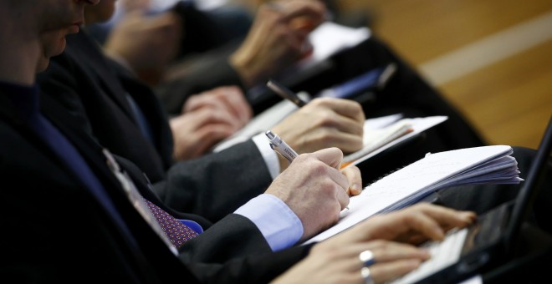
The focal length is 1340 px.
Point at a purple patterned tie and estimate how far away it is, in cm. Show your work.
Location: (171, 225)
Edges: (144, 200), (187, 240)
Apparent span = √((187 − 144)² + (240 − 200)²) = 59 px
True span ≈ 6.8 cm
Distance from the camera = focal length × true span ÷ apparent span = 1340 × 6.8 ÷ 59 = 154.4 cm
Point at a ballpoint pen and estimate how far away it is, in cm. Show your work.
Location: (289, 155)
Edges: (267, 130), (346, 214)
Apparent span = √((346 − 267)² + (214 − 130)²) = 115 px
True span ≈ 13.9 cm
Distance from the camera = focal length × true span ÷ apparent span = 1340 × 13.9 ÷ 115 = 162.0 cm
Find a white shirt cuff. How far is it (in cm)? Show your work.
Location: (273, 220)
Edges: (249, 200), (298, 240)
Apparent span = √((298 − 249)² + (240 − 200)²) = 63 px
True span ≈ 7.0 cm
Distance from the camera = focal length × true span ÷ apparent span = 1340 × 7.0 ÷ 63 = 148.9 cm
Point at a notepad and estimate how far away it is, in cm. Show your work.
Location: (427, 182)
Edges: (305, 242), (511, 152)
Apparent span = √((511 − 305)² + (242 − 152)²) = 225 px
True span ≈ 24.9 cm
Distance from the camera = focal length × true span ÷ apparent span = 1340 × 24.9 ÷ 225 = 148.3 cm
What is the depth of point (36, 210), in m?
1.280
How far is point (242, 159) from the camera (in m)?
1.792
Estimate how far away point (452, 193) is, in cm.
152.8
